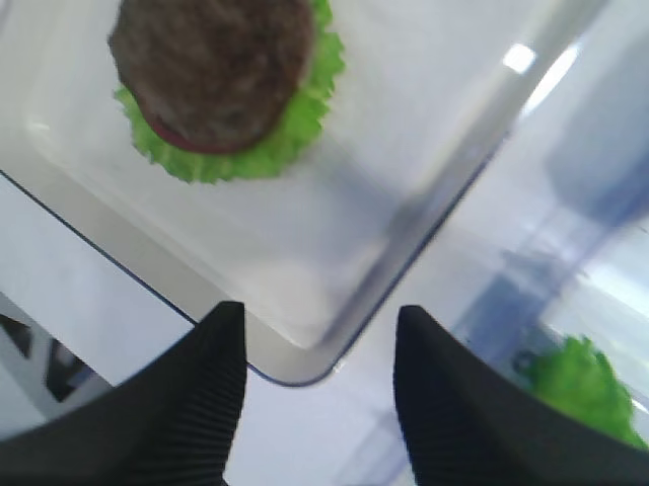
1. in the picture how much farther away the surface at (x=386, y=360) is than the surface at (x=628, y=182)
Use centimetres.
5.0
2. in the picture how much farther away the surface at (x=19, y=89) is than the surface at (x=461, y=196)
Use centimetres.
6.3
3. What depth would a depth sensor at the camera report for the surface at (x=53, y=133) in centimetres?
29.3
4. Estimate the camera's range to the surface at (x=188, y=201). Use centimetres.
26.9
